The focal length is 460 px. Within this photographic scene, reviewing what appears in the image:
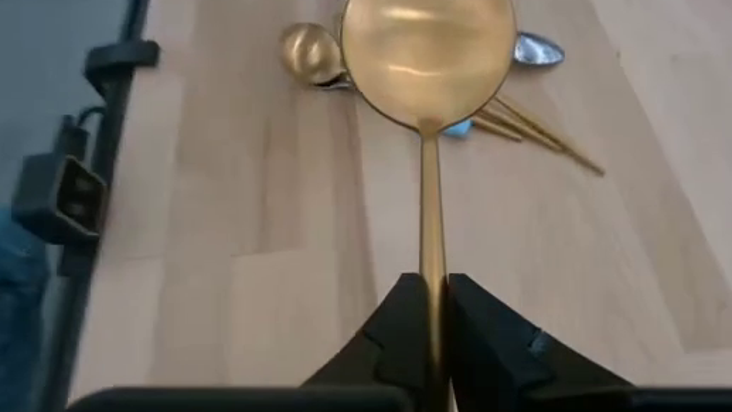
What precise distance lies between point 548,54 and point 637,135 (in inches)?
3.87

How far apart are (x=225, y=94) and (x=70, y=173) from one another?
0.432ft

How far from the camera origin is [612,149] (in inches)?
13.31

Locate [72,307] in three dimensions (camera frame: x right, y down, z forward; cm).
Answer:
(-18.4, 6.4, 29.5)

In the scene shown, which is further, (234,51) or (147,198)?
(234,51)

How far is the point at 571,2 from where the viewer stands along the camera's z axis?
42.1 cm

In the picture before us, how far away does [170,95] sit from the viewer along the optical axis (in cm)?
38.0

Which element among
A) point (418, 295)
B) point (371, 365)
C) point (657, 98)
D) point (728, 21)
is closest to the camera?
point (371, 365)

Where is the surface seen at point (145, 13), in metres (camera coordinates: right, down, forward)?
(-0.201, -0.176, 0.429)

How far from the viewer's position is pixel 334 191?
329mm

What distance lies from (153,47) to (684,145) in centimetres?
43.7

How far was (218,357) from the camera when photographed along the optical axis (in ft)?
0.91

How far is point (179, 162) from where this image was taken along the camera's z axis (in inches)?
13.66

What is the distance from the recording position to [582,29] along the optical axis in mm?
402

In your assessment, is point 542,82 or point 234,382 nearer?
point 234,382

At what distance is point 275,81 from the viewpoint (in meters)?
0.38

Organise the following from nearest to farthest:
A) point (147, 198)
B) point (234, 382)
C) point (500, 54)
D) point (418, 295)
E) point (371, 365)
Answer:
1. point (371, 365)
2. point (418, 295)
3. point (500, 54)
4. point (234, 382)
5. point (147, 198)

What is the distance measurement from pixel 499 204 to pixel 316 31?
0.20 metres

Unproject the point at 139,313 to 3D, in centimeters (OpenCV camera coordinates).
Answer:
(-14.1, 6.7, 29.2)

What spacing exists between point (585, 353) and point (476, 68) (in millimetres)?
215

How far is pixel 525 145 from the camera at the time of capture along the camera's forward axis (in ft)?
1.12

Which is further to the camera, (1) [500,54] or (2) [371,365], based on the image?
(1) [500,54]
